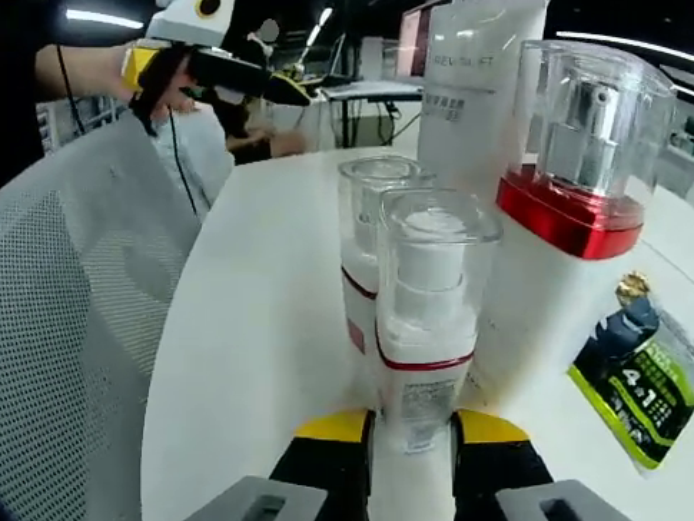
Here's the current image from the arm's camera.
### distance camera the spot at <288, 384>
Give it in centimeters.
Looks like 16.7 centimeters.

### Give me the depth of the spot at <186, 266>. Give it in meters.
Estimated at 0.279 meters.

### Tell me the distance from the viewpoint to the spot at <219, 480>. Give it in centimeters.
Looks like 11.6 centimeters.

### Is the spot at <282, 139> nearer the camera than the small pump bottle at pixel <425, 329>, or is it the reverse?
The small pump bottle at pixel <425, 329> is in front.

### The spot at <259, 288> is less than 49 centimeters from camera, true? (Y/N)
Y

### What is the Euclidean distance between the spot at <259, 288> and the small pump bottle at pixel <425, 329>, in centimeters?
It comes to 19.7 centimeters.

